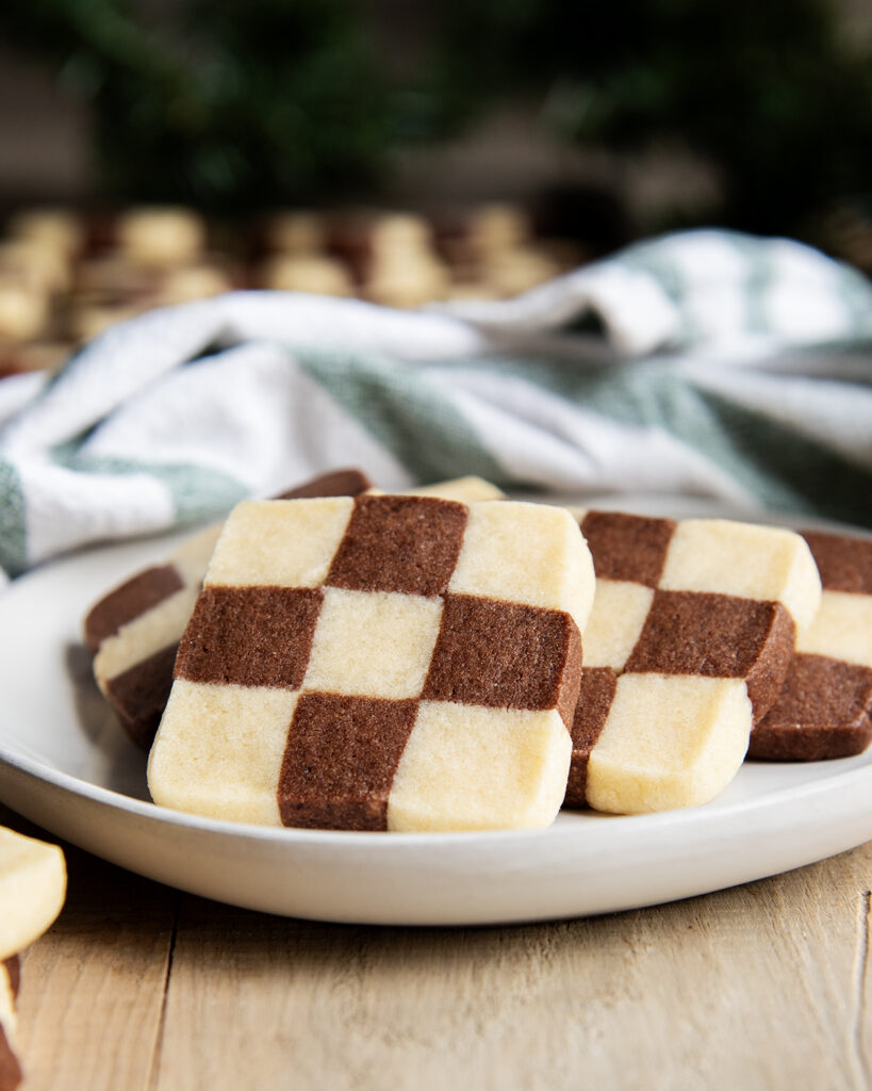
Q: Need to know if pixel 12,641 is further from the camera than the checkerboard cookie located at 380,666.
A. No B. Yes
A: B
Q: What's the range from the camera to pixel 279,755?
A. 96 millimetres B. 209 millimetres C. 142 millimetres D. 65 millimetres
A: B
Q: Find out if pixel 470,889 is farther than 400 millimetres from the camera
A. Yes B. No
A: B
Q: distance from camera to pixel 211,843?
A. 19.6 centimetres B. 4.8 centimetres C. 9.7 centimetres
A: A
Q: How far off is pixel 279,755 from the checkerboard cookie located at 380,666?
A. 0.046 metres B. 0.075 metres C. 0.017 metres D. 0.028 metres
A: C
